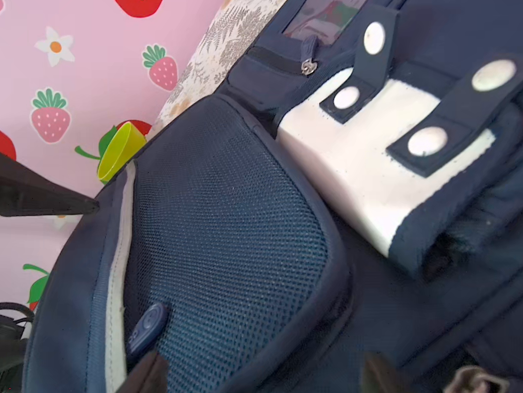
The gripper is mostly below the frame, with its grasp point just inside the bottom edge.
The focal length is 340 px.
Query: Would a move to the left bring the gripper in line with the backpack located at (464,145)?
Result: no
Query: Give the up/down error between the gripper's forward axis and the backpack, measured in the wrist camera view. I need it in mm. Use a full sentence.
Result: The up/down move of the end effector in its own frame that lines it up with the backpack is 44 mm up.
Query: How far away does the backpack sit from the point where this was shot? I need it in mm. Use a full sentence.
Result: The camera sees the backpack at a depth of 118 mm.
